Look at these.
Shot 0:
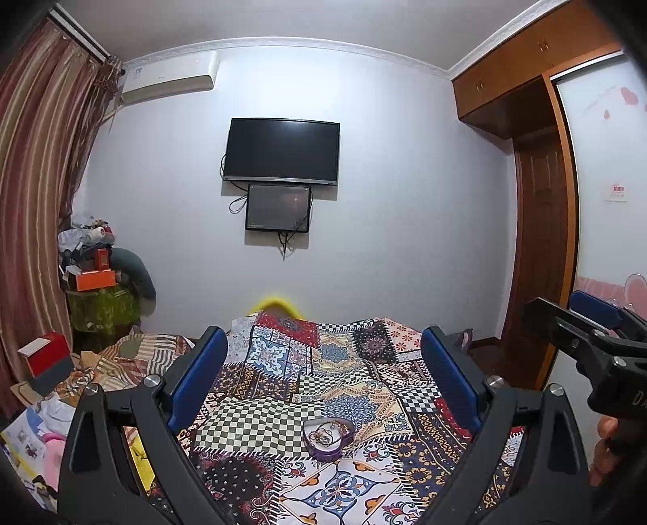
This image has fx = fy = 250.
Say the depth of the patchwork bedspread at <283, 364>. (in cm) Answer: Relative to the camera, the patchwork bedspread at <283, 364> sits at a depth of 71 cm.
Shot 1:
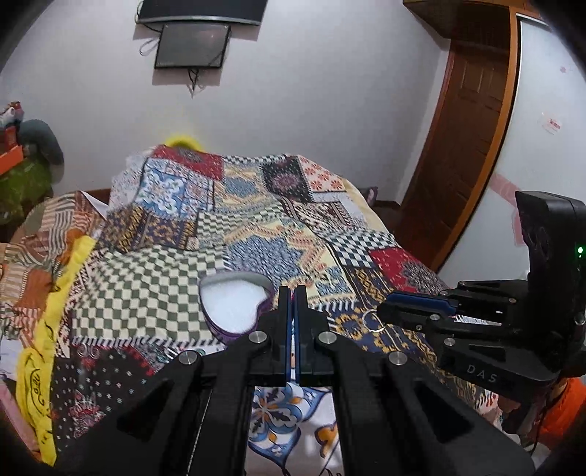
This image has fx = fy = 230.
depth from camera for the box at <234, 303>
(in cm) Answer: Relative to the camera, the box at <234, 303> sits at a depth of 27 cm.
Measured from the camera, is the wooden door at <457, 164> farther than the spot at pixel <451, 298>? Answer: Yep.
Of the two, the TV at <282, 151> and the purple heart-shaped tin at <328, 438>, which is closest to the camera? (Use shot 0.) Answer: Of the TV at <282, 151> and the purple heart-shaped tin at <328, 438>, the shallower in depth is the purple heart-shaped tin.
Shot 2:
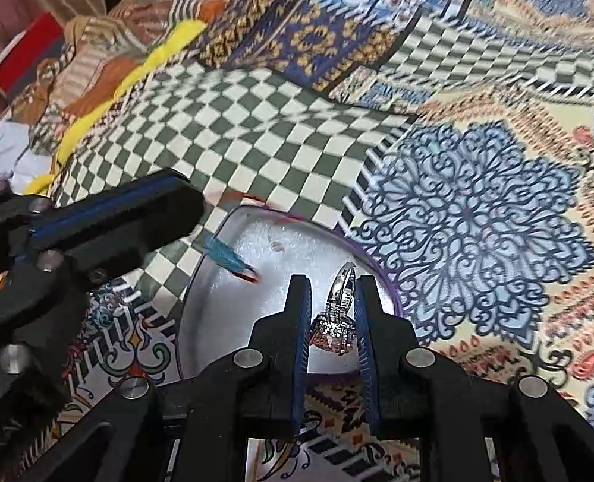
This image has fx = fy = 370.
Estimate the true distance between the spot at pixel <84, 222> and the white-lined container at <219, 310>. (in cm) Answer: The straight-line distance between the spot at pixel <84, 222> and the white-lined container at <219, 310> is 9 cm.
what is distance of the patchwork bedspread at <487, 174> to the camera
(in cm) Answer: The camera is separated from the patchwork bedspread at <487, 174> by 17 cm.
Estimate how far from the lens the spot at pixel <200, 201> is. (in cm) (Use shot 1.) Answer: From the lens, the spot at pixel <200, 201> is about 53 cm away.
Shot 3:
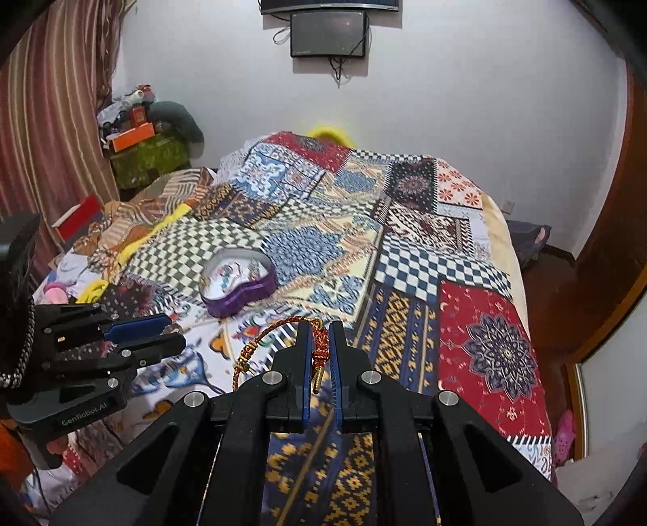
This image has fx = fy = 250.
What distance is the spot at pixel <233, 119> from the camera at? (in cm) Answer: The spot at pixel <233, 119> is at a depth of 136 cm.
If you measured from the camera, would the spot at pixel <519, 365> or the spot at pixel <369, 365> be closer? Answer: In the depth comparison of the spot at pixel <519, 365> and the spot at pixel <369, 365>, the closer one is the spot at pixel <369, 365>.
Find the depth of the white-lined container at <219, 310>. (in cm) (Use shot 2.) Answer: The distance between the lens and the white-lined container at <219, 310> is 17 cm.
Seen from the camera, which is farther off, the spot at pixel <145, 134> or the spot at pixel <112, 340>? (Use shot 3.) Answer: Depth comparison of the spot at pixel <145, 134> and the spot at pixel <112, 340>: the farther is the spot at pixel <145, 134>.
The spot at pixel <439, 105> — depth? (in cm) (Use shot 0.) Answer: The range from the camera to the spot at pixel <439, 105> is 163 cm.
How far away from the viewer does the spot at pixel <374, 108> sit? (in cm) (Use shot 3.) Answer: Relative to the camera, the spot at pixel <374, 108> sits at a depth of 115 cm.
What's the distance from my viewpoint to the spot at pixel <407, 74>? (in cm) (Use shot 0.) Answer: The range from the camera to the spot at pixel <407, 74> is 156 cm.
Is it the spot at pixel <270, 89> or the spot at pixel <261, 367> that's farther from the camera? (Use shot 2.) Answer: Of the spot at pixel <270, 89> and the spot at pixel <261, 367>, the more distant from the viewpoint is the spot at pixel <270, 89>.
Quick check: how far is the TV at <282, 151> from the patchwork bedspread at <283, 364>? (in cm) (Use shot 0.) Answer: The distance of the TV at <282, 151> from the patchwork bedspread at <283, 364> is about 126 cm.
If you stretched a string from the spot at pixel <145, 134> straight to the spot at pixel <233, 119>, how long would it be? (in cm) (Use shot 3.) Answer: The distance separating the spot at pixel <145, 134> and the spot at pixel <233, 119> is roughly 58 cm.
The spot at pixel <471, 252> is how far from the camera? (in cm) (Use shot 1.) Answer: Relative to the camera, the spot at pixel <471, 252> sits at a depth of 99 cm.
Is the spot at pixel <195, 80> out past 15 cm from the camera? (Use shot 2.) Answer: Yep.
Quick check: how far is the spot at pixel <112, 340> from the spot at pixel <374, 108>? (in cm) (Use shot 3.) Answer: Straight-line distance, the spot at pixel <112, 340> to the spot at pixel <374, 108>: 145 cm.
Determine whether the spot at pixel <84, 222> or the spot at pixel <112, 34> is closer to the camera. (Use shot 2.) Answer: Out of the spot at pixel <84, 222> and the spot at pixel <112, 34>, closest to the camera is the spot at pixel <84, 222>.
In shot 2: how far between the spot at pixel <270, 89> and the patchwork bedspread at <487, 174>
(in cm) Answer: A string stretched from the spot at pixel <270, 89> to the patchwork bedspread at <487, 174> would measure 17 cm.
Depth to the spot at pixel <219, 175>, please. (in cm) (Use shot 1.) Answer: The spot at pixel <219, 175> has a depth from the camera of 68 cm.
